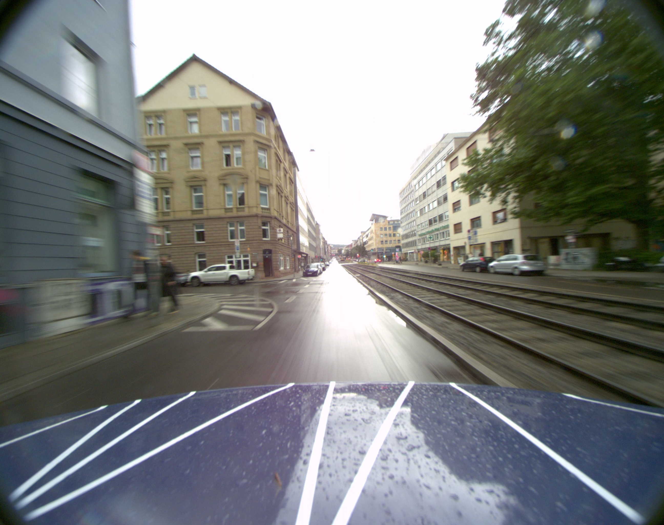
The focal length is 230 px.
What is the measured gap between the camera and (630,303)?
24.6ft

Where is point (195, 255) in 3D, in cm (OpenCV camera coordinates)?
(-1396, -99, 2364)

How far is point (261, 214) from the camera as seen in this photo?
2350 cm

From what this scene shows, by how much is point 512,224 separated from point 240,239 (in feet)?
92.2

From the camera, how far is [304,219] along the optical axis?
48043 mm

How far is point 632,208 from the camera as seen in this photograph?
1630cm

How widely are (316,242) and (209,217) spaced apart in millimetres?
53683

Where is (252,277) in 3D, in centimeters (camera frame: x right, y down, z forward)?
(-693, 108, 2000)

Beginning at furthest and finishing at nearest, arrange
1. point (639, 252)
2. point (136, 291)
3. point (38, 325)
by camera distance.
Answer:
point (639, 252) > point (136, 291) > point (38, 325)

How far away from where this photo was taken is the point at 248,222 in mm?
23406

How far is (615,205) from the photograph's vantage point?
1352 cm

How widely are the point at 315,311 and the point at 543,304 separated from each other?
770 cm

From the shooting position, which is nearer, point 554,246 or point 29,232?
point 29,232

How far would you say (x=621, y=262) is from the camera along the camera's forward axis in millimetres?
14786

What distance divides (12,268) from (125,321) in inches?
90.6

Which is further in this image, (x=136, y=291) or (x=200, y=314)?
(x=200, y=314)

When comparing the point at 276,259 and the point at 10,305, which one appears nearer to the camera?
the point at 10,305

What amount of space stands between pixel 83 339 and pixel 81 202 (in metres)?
3.44

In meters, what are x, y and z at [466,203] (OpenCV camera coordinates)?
(18.37, -8.45, 32.26)

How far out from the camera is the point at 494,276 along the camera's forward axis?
18912 millimetres

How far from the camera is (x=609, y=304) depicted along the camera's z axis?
7.11 metres

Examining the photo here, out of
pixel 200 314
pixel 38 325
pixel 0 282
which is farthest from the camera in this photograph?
pixel 200 314

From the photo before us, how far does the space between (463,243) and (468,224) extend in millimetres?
2909
